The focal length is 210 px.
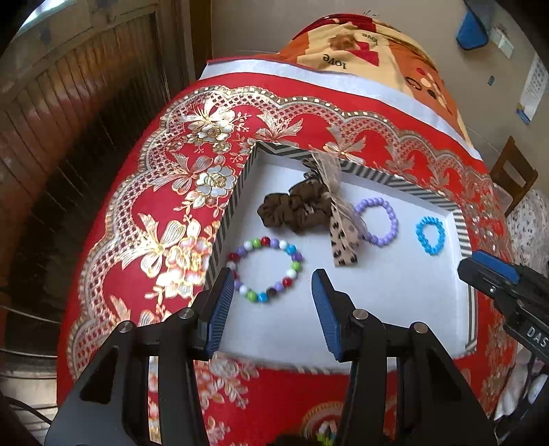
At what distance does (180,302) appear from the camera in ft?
0.597

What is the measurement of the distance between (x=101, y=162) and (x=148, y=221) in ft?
0.825

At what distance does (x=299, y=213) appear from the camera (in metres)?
0.218

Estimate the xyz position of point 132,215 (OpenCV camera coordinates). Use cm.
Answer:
(-17.0, -1.2, 21.8)

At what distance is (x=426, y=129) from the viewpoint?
31.5 centimetres

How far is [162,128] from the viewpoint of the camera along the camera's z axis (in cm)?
28.6

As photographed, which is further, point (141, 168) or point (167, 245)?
point (141, 168)

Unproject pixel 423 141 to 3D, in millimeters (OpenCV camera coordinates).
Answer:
(298, -164, 314)

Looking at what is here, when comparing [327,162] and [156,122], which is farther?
[156,122]

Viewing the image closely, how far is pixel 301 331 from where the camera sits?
179 millimetres

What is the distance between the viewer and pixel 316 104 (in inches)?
12.13

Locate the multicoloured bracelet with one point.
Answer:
[266,269]

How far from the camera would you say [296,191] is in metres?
0.231

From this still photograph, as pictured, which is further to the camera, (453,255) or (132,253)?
(453,255)

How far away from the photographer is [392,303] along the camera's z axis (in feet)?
0.649

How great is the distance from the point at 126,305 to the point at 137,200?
0.423 feet

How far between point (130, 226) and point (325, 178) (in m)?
0.233

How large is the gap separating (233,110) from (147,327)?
12.77 inches
